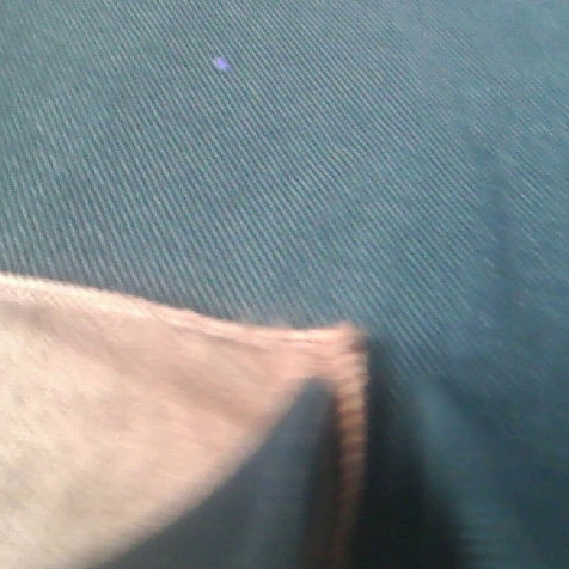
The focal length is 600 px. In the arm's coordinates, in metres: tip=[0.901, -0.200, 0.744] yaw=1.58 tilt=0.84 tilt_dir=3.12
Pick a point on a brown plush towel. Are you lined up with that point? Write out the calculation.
Brown plush towel: at (129, 403)
Spot straight below the gripper: (366, 442)
Offset right in the image ≈ -0.056 m
Offset up in the image ≈ 0.010 m
Image right, in the arm's axes = (cos(yaw), sin(yaw)) = (cos(1.58), sin(1.58)) = (-0.009, 1.000)
Image up, in the arm's axes = (-sin(yaw), cos(yaw)) = (-1.000, -0.009)
Move = offset right × image right + offset up × image up = -0.056 × (-0.009, 1.000) + 0.010 × (-1.000, -0.009) = (-0.009, -0.056) m
New position = tip + move = (0.901, -0.200) + (-0.009, -0.056) = (0.892, -0.256) m
Length of the move = √((-0.009)² + (-0.056)²) = 0.057 m
Lined up (within 0.02 m)? 0.057 ≥ 0.02, so no
